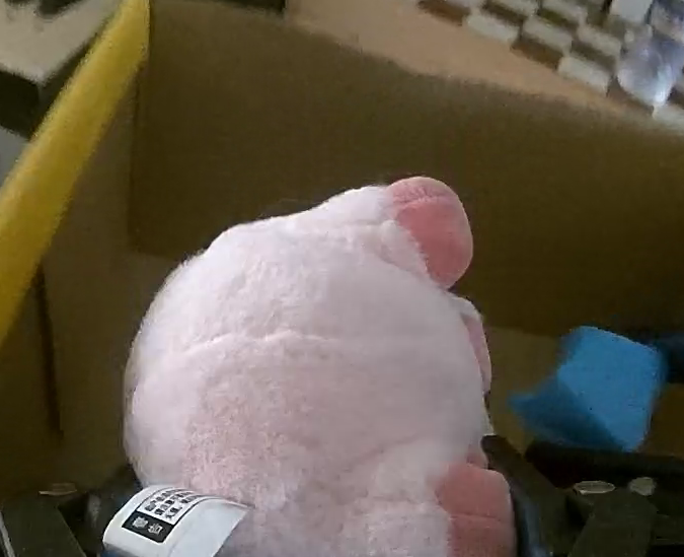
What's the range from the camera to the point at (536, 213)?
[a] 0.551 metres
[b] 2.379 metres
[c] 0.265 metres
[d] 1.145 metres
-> [c]
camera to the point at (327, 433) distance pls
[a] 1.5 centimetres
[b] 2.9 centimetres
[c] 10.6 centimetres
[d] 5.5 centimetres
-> [c]
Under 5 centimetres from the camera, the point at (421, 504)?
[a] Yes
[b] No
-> [b]
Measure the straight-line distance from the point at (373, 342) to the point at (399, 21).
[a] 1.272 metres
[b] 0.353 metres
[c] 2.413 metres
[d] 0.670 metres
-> [b]
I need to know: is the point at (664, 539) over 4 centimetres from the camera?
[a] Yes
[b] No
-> [a]
